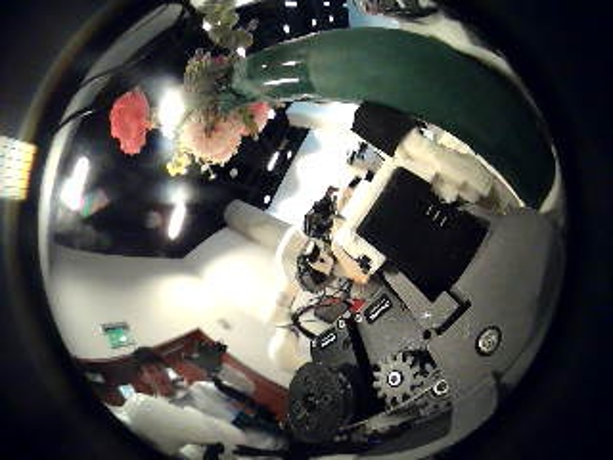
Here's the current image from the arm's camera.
From where the picture was taken, the spot at (267, 252) is about 2.95 metres away.
From where the picture was taken, the spot at (363, 154) is about 4.02 metres away.
From where the picture was taken, the spot at (271, 252) is about 2.98 metres away.
From where the picture was taken, the spot at (184, 252) is about 2.47 metres away.
From where the picture was taken, the spot at (307, 131) is about 4.57 metres away.
